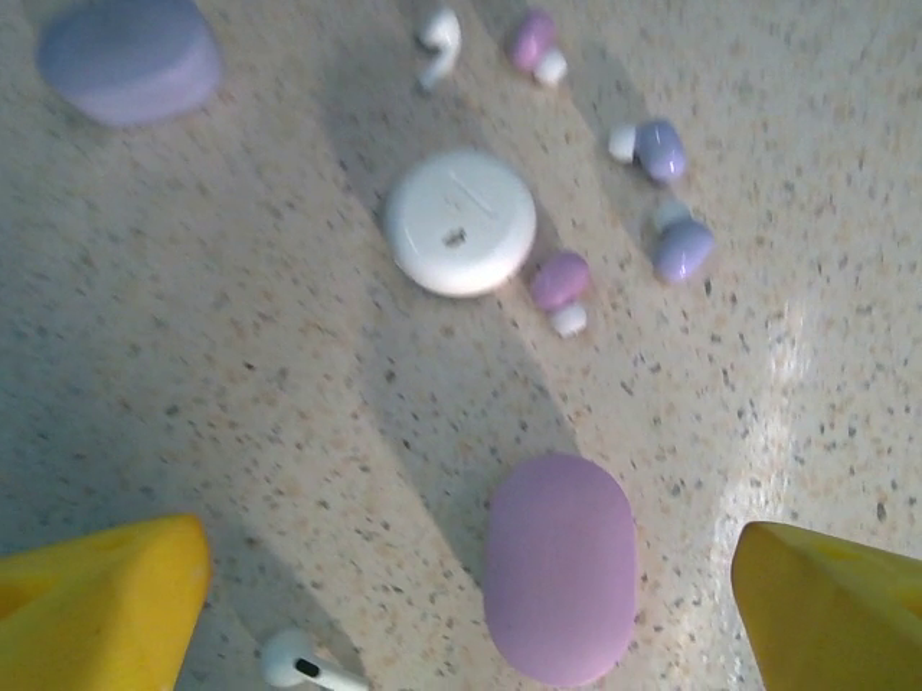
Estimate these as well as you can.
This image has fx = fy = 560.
The span of the white round case located at x=461, y=225 from edge to edge is 5 cm.
Between the lilac case located at x=130, y=59 and the mauve case located at x=559, y=570, the greater distance from the camera belongs to the lilac case.
In this image, the depth of the earbuds is roughly 18 cm.
By my estimate, the white round case located at x=461, y=225 is 17 cm from the camera.
